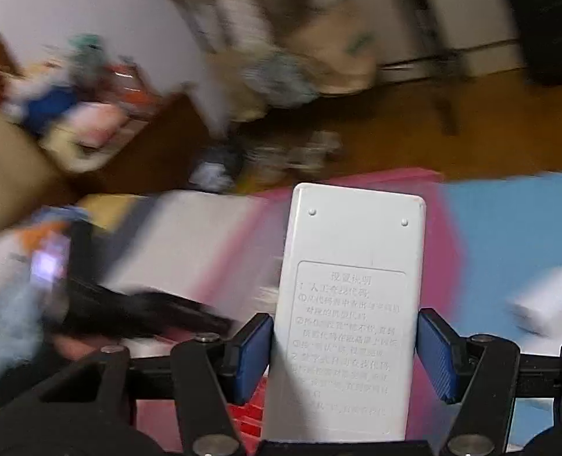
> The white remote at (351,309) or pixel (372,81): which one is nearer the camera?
white remote at (351,309)
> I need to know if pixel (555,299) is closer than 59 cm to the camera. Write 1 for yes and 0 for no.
1
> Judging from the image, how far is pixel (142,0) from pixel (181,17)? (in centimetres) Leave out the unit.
21.9
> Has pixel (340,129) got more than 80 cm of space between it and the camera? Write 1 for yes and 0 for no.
1
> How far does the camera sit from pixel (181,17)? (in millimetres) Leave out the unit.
1770
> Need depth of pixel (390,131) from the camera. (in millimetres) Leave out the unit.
1592
